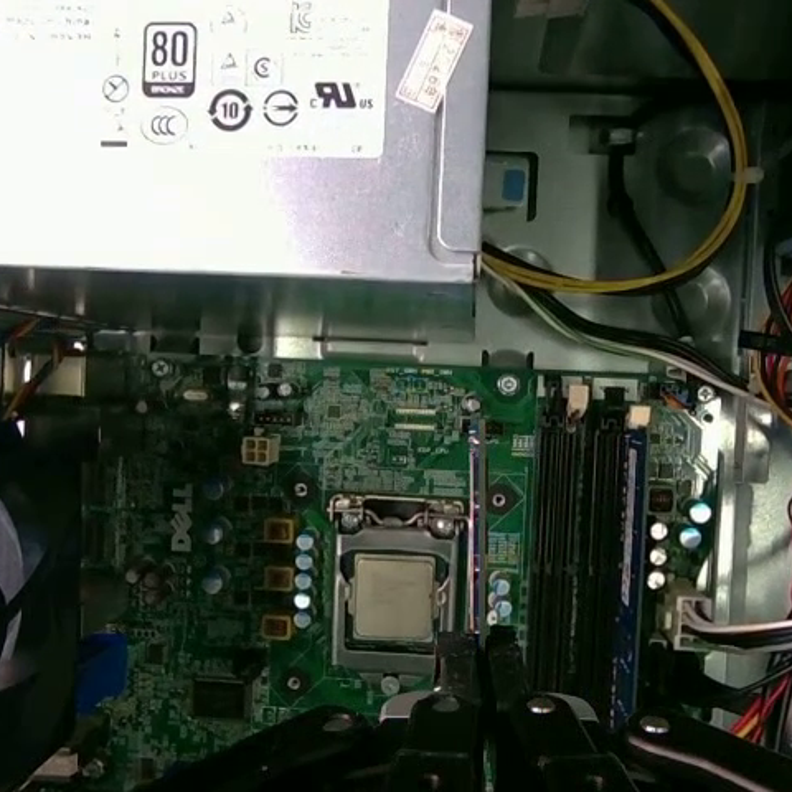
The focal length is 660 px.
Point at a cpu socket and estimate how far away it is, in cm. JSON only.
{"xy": [398, 556], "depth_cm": 24.2}
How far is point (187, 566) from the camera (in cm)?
25.1
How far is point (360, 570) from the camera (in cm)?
24.2
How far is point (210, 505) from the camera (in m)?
0.250
